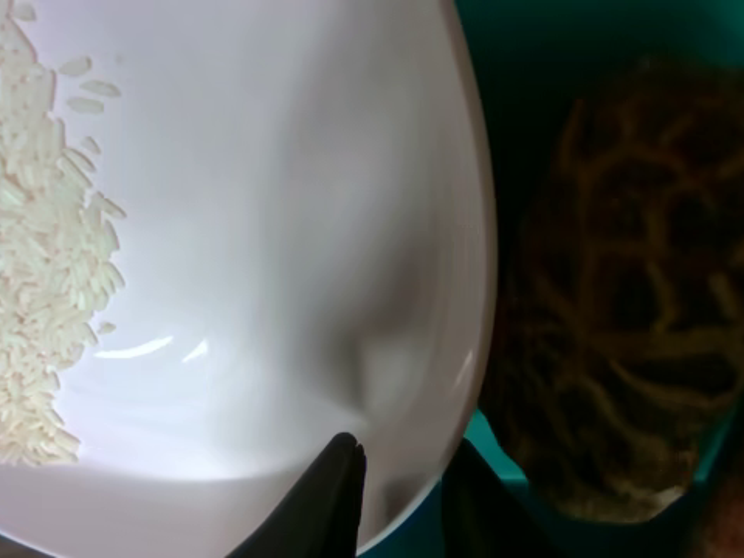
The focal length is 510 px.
* **up-down alignment to the large white plate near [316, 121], tool frame (meters):** 0.059 up
* **TCP lateral offset to the large white plate (meters):** 0.013 left
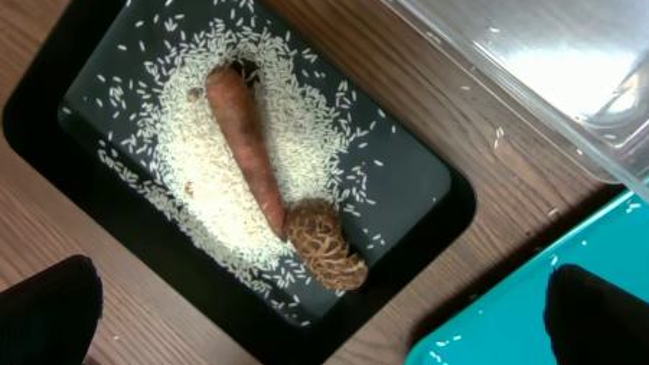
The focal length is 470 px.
* **up-down alignment to the black tray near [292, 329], tool frame (meters):** 0.222 down
* **TCP lateral offset to the black tray (meters):** 0.024 left
